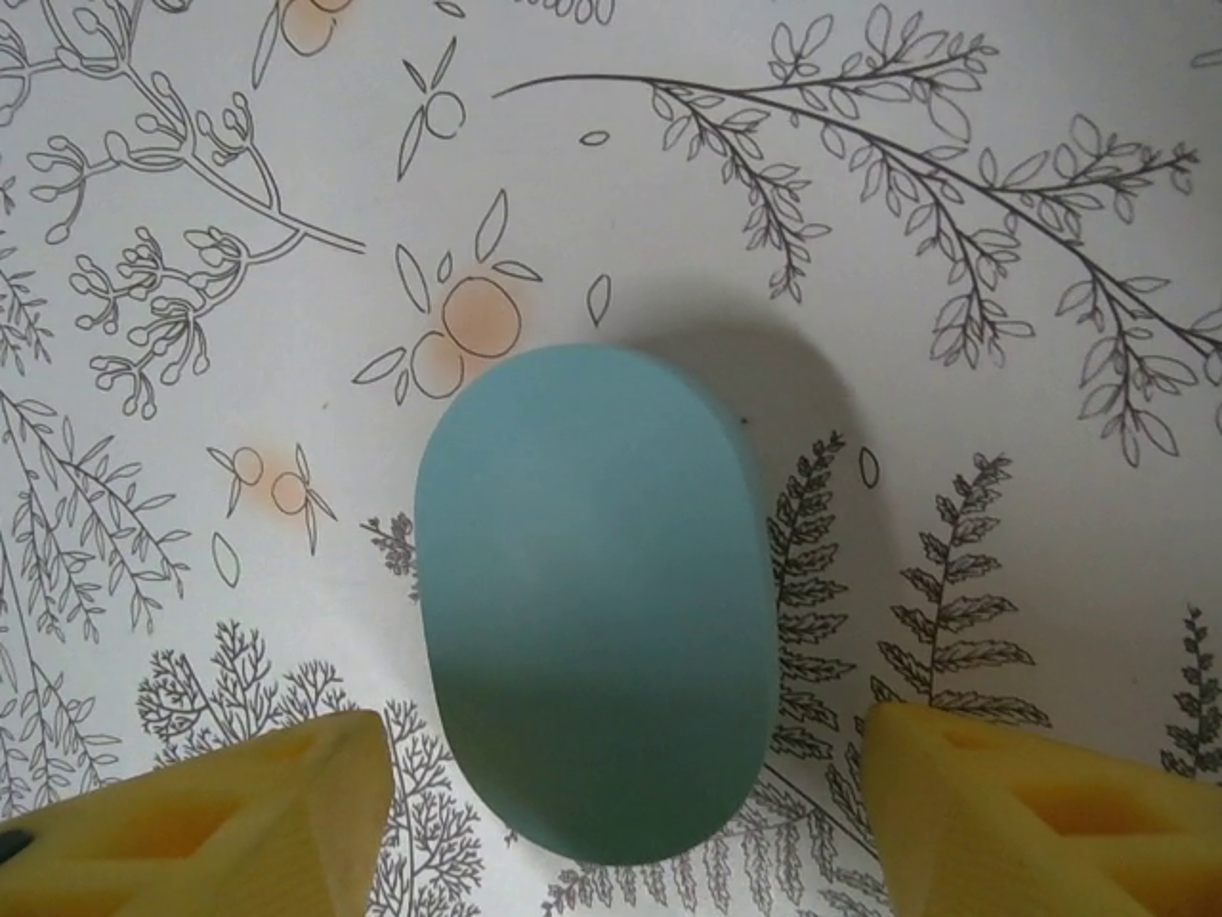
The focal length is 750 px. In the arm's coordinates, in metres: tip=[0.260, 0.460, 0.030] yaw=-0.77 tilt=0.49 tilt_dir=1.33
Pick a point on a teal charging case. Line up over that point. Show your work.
Teal charging case: at (596, 602)
Going straight down, the gripper lands at: (626, 742)
Offset right in the picture ≈ 0.000 m
Offset up in the picture ≈ 0.020 m
Picture right, in the arm's axes = (cos(yaw), sin(yaw)) = (cos(-0.77), sin(-0.77)) = (0.718, -0.696)
Picture up, in the arm's axes = (-sin(yaw), cos(yaw)) = (0.696, 0.718)
Move = offset right × picture right + offset up × picture up = 0.000 × (0.718, -0.696) + 0.020 × (0.696, 0.718) = (0.014, 0.014) m
Goal = tip + move = (0.260, 0.460) + (0.014, 0.014) = (0.274, 0.474) m
Length of the move = √(0.014² + 0.014²) = 0.01980 m
Lined up already (within 0.02 m)? 0.01980 < 0.02, so yes
